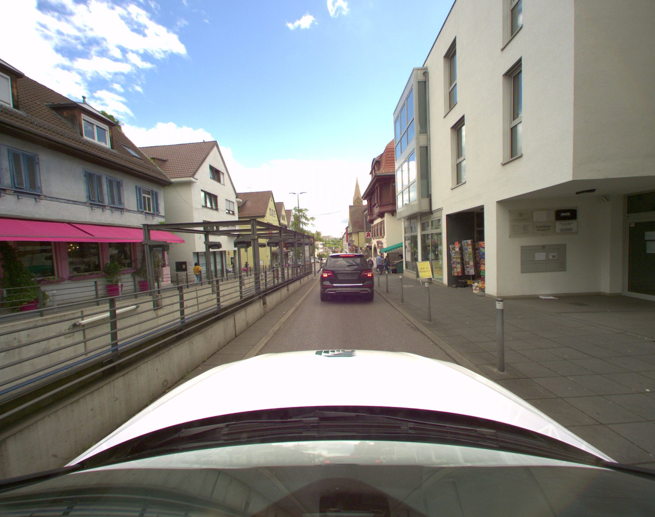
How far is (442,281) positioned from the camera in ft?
36.7

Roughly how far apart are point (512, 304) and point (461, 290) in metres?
2.69

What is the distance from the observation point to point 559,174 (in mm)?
5204

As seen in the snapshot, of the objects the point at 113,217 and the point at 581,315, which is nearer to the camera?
the point at 581,315

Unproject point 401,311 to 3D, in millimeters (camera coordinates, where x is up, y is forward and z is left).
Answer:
(-1489, 6816, -1945)

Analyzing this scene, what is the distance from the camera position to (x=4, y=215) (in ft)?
29.4

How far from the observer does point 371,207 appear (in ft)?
99.7

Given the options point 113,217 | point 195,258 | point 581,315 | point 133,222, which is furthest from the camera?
point 195,258

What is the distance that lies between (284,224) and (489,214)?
50.6 meters

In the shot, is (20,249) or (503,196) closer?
(503,196)

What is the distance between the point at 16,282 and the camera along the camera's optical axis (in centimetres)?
919

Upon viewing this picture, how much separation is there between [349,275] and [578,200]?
7.17 meters

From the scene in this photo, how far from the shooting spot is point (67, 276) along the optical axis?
36.0ft

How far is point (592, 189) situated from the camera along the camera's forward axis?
597 cm

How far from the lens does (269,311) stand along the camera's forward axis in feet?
22.8

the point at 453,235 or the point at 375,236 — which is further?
the point at 375,236

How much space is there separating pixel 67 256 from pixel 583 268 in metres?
19.8

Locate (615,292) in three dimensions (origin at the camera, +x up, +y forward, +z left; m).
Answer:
(-1.02, 7.16, -8.29)

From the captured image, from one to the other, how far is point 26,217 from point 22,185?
1.23m

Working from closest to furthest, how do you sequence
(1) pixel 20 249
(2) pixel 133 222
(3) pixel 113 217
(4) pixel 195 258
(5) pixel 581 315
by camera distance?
(5) pixel 581 315, (1) pixel 20 249, (3) pixel 113 217, (2) pixel 133 222, (4) pixel 195 258

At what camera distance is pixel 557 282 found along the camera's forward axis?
7381 mm

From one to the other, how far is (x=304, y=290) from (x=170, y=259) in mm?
15127

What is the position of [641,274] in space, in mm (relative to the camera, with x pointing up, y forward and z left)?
(-504, 7307, -9243)
